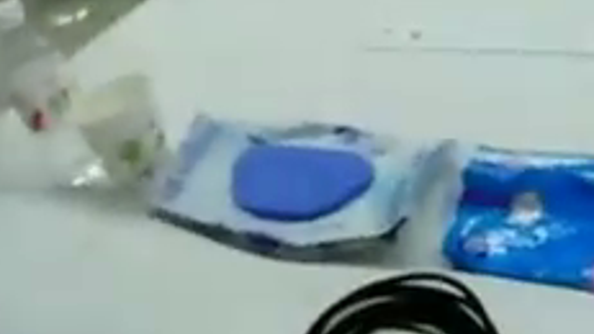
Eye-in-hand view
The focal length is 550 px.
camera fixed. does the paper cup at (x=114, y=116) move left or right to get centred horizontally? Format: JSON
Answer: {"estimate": "right"}
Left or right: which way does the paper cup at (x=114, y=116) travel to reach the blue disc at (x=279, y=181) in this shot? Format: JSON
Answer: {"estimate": "right"}
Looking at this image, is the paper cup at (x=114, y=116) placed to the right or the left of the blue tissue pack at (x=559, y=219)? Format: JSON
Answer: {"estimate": "left"}
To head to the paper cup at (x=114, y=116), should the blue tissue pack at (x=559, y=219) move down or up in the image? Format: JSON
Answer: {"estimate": "up"}
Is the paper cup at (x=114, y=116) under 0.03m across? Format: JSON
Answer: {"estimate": false}
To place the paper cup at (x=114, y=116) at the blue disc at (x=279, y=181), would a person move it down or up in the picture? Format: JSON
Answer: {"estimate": "down"}
